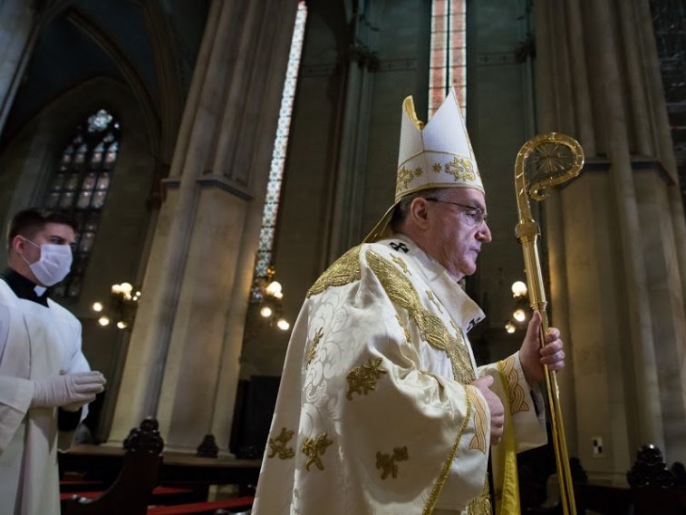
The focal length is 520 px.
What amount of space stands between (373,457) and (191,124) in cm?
683

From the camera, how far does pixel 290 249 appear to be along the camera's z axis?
1179cm

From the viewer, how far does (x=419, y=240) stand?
5.51 ft

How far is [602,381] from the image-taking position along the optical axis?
187 inches

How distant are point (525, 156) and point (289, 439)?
121 centimetres

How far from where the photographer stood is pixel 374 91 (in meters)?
13.1

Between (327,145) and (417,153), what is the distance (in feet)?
36.6

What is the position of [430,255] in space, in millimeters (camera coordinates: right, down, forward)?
(279, -7, 1657)

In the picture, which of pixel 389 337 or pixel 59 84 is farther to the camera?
pixel 59 84

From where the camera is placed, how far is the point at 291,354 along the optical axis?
149 cm

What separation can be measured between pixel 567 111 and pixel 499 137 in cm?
619

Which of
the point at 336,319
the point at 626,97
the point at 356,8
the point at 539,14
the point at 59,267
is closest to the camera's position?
the point at 336,319

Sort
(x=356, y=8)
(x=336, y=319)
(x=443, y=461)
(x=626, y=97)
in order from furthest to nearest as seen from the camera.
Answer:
1. (x=356, y=8)
2. (x=626, y=97)
3. (x=336, y=319)
4. (x=443, y=461)

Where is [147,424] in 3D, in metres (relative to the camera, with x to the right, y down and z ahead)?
(-1.04, 0.89, 2.77)

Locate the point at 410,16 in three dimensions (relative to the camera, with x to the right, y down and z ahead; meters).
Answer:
(1.77, -6.35, 13.76)

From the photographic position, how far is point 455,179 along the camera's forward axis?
5.73 ft

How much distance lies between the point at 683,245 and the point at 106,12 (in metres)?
13.5

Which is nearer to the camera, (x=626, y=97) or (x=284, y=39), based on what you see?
(x=626, y=97)

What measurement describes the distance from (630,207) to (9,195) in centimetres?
1557

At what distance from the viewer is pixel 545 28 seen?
681 cm

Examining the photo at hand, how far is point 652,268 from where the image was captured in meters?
4.97

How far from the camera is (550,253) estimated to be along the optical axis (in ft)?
19.0

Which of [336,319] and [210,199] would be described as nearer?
[336,319]
